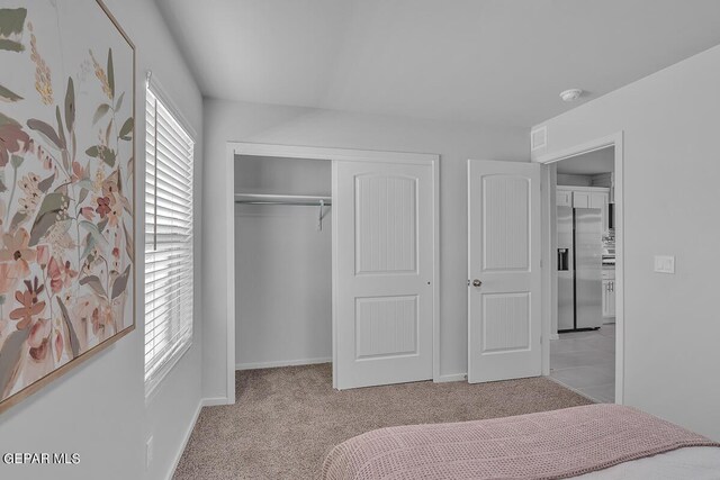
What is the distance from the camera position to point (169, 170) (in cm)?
226

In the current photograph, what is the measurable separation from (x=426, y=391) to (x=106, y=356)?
108 inches

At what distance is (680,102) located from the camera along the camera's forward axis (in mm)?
2523

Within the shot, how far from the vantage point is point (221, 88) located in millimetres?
3016

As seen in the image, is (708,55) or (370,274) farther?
(370,274)

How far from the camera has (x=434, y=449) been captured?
4.45ft

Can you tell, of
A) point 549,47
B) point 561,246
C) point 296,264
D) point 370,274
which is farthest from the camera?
point 561,246

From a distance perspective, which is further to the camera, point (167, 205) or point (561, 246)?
point (561, 246)

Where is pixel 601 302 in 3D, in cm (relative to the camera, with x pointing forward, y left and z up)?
(609, -376, -98)

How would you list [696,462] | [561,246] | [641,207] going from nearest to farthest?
[696,462], [641,207], [561,246]

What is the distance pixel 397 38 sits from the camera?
226cm

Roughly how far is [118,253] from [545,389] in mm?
3571

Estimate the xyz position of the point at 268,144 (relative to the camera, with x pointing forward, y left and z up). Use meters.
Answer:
(3.37, 0.79, 0.82)

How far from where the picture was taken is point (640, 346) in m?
2.76

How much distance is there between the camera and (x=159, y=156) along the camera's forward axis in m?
2.08

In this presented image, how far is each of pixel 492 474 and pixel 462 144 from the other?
3187 millimetres

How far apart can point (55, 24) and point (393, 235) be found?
9.57ft

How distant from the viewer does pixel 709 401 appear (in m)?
2.32

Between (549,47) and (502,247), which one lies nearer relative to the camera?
(549,47)

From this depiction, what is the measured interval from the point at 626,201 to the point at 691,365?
3.82 ft

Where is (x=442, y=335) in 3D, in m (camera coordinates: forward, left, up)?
(3.77, -0.80, -0.92)

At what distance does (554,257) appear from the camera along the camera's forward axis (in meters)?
5.85

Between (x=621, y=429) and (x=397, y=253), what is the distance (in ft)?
7.73
